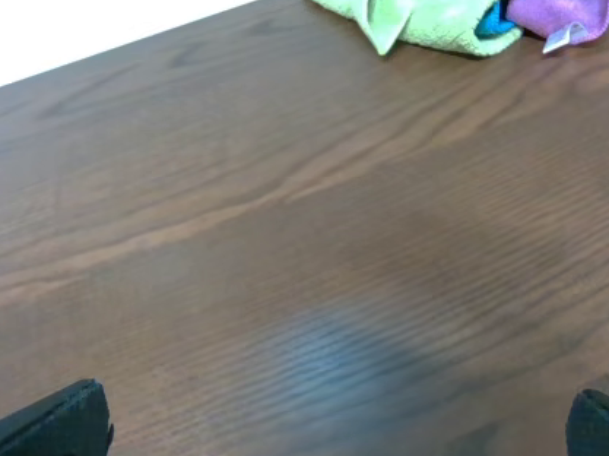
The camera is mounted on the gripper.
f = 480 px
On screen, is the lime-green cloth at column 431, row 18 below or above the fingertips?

above

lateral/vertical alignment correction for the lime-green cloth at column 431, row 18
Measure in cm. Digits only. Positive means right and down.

+7.6, -8.4

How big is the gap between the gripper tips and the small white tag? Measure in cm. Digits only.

37.4

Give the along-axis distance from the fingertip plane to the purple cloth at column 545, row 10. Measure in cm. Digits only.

33.5

